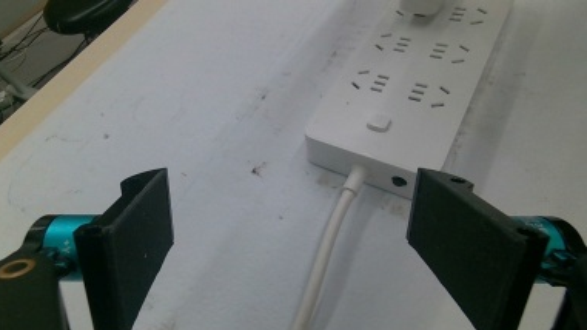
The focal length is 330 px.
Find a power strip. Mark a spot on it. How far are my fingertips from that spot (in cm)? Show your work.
Where the fingertips would meet: at (290, 204), depth ≈ 11.2 cm
Power strip: at (384, 127), depth ≈ 20.1 cm
Ahead = object depth - fingertip depth = 20.1 - 11.2 = 8.9 cm
Right of the fingertips ≈ 6.5 cm
Down from the fingertips ≈ -4.1 cm
Total distance = √(ahead² + right² + down²) = √(8.9² + 6.5² + (-4.1)²) = 11.8 cm
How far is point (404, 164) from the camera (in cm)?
18.7
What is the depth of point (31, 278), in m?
0.062
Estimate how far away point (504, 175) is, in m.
0.201
